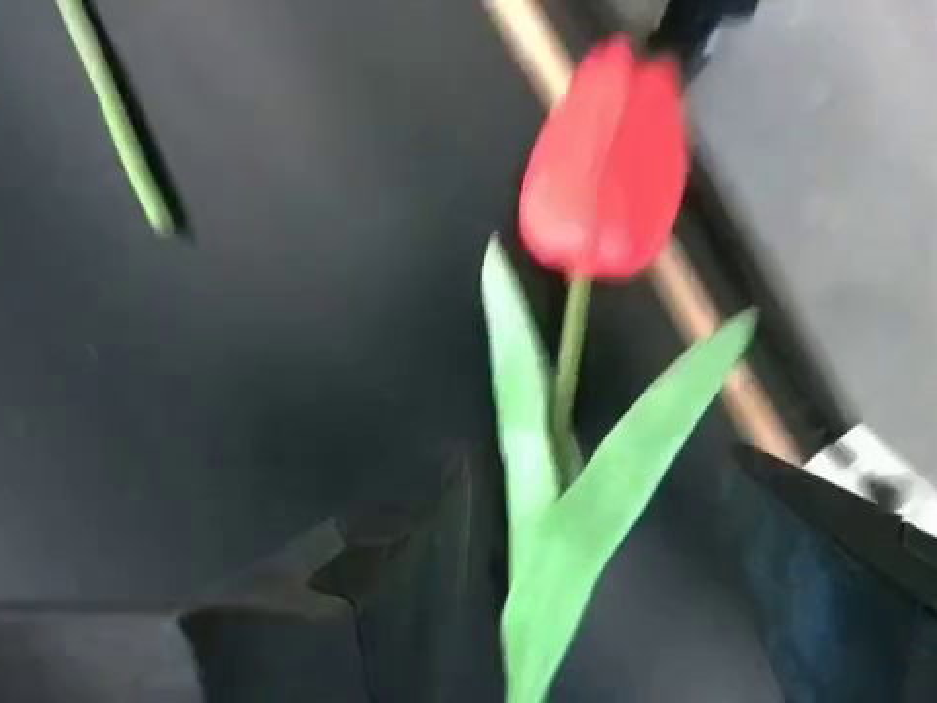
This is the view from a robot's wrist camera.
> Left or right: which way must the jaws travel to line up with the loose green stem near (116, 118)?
The loose green stem near (116, 118)? left.
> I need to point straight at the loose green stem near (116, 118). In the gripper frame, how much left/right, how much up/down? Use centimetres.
Move 10.6cm to the left and 5.8cm up.
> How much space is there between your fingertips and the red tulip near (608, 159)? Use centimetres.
That's about 6.8cm.
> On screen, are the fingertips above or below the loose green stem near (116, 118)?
The fingertips appear below the loose green stem near (116, 118) in the picture.
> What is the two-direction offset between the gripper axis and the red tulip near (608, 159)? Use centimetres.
It's 0.4cm to the right and 4.9cm up.
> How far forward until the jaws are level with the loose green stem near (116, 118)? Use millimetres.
55mm.
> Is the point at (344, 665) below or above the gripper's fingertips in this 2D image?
In the 2D image, the point at (344, 665) is below the gripper's fingertips.
